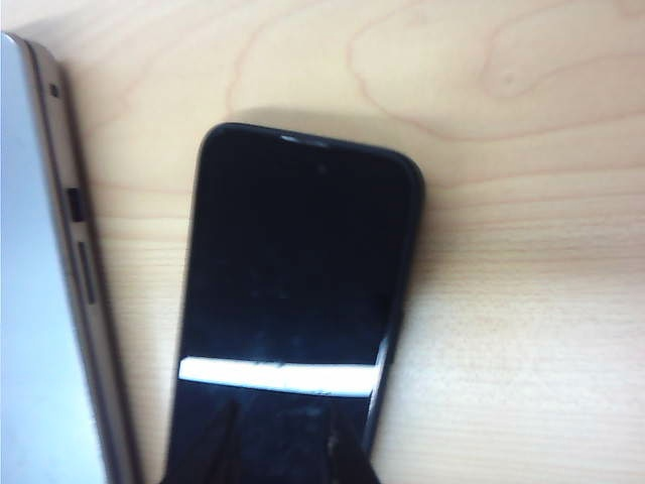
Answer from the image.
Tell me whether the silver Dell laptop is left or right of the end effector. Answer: left
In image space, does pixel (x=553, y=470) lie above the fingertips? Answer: no
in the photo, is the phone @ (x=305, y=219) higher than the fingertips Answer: yes
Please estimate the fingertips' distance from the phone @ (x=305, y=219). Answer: roughly 0.072 meters
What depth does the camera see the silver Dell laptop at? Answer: roughly 0.192 meters
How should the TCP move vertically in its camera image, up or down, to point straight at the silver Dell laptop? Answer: down
